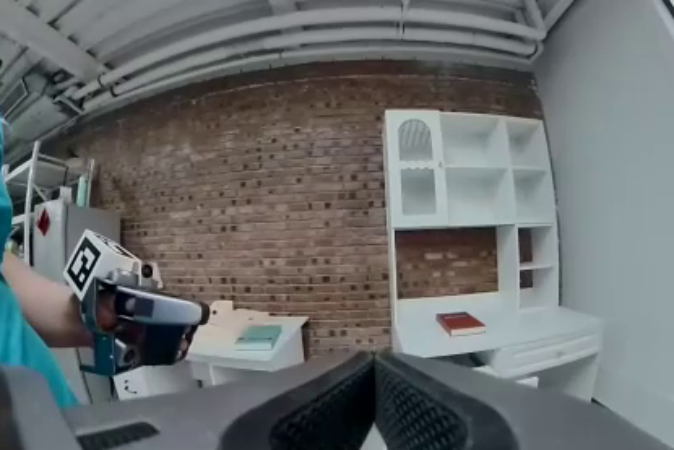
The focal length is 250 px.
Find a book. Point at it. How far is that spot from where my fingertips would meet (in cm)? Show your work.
Where the fingertips would meet: at (359, 352), depth ≈ 10.7 cm
Book: at (460, 324), depth ≈ 110.0 cm
Ahead = object depth - fingertip depth = 110.0 - 10.7 = 99.3 cm
Right of the fingertips ≈ 41.3 cm
Down from the fingertips ≈ 36.3 cm
Straight-line distance = √(ahead² + right² + down²) = √(99.3² + 41.3² + 36.3²) = 113.5 cm
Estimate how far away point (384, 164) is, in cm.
157.8
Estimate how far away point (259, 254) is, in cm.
153.5
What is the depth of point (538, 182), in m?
1.383
